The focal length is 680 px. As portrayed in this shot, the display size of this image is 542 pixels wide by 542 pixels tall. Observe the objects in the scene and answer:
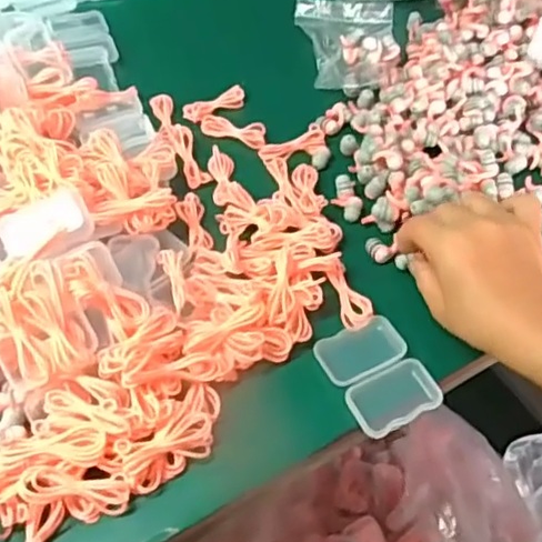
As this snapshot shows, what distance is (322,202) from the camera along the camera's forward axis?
50.6cm

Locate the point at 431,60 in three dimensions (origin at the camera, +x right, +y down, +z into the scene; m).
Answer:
(0.143, -0.187, 0.599)

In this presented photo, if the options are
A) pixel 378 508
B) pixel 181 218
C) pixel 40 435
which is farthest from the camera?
pixel 378 508

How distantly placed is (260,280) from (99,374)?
124 mm

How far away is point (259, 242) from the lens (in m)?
0.495

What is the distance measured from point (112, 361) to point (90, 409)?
30 mm

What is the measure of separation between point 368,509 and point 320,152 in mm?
379

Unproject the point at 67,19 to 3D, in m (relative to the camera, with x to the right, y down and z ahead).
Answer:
(-0.197, -0.244, 0.675)

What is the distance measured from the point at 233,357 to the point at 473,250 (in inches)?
6.40

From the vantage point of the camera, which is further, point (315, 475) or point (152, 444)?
point (315, 475)

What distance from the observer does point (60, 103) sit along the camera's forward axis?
578 mm

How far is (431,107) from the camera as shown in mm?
577

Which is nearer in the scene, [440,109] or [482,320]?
[482,320]

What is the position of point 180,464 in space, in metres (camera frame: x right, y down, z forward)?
(-0.052, 0.113, 0.399)

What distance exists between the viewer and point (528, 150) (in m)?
0.556

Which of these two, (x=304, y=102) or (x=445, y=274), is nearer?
(x=445, y=274)

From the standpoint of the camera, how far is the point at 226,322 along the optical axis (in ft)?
1.426

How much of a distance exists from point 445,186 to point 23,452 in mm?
331

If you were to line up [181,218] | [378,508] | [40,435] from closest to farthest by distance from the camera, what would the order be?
1. [40,435]
2. [181,218]
3. [378,508]

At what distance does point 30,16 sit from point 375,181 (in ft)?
1.235

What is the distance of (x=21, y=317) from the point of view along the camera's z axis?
0.404 meters

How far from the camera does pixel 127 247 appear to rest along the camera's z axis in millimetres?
486

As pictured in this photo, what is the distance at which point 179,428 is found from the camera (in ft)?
1.324
